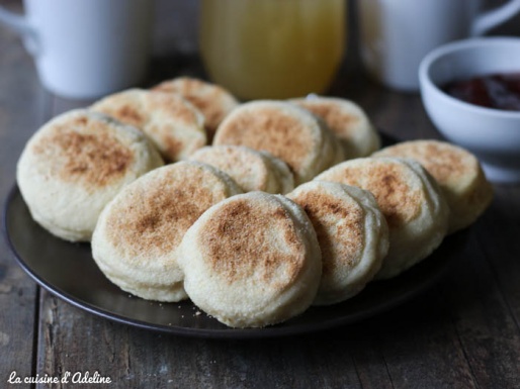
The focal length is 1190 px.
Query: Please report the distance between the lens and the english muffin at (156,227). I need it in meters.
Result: approx. 0.636 m
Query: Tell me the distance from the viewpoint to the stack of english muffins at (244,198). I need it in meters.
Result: approx. 0.627 m
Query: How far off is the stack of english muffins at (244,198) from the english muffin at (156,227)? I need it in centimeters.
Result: approx. 5.1 cm
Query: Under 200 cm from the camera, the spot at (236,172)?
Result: yes
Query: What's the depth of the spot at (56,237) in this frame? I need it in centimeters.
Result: approx. 68.9 cm
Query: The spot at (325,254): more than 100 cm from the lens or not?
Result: no
